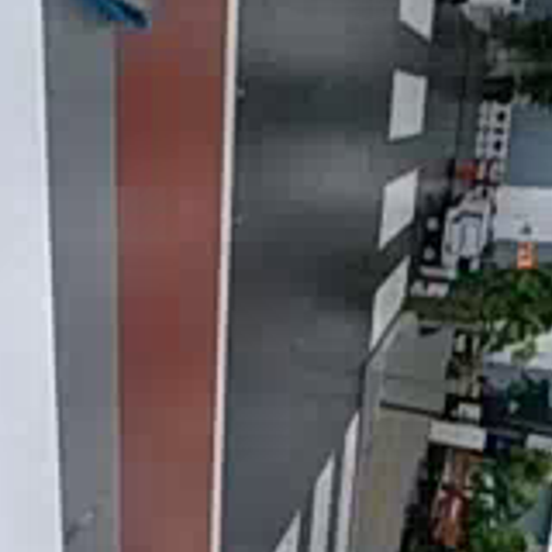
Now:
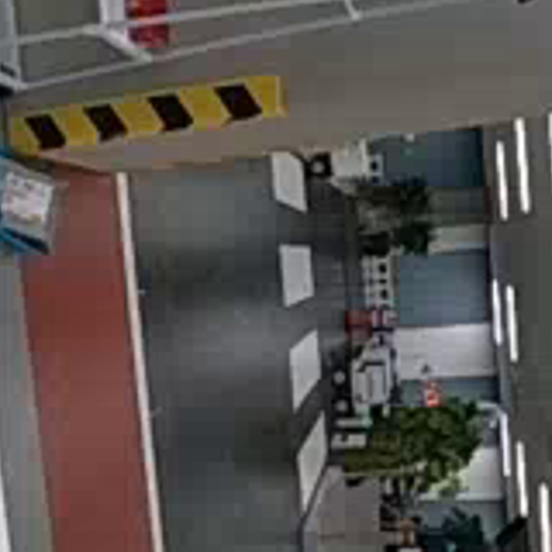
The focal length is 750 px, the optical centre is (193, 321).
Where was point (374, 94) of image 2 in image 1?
out of view
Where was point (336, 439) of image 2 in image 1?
[416, 286]
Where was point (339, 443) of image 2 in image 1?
[419, 290]
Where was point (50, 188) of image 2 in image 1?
out of view
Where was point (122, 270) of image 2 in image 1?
[222, 64]
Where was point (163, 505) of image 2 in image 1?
[232, 314]
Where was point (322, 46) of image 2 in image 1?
out of view
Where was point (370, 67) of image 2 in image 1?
out of view
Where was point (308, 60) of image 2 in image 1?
out of view
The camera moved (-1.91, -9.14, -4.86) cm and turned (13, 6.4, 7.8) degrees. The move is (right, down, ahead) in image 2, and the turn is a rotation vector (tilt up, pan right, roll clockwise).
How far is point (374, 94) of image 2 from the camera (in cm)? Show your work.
Same point in image 1: out of view, so can't triangulate
Depth ≈ 194.2 cm
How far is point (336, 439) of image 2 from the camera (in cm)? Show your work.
Same point in image 1: (416, 286)
Lens distortion: small
With the camera's turn undone = (416, 286) rotated by (-13, -6.4, -7.8) degrees = (334, 432)
Disparity in y = 432 - 439 = -7 px, too small to triangulate
Depth ≈ 919.3 cm
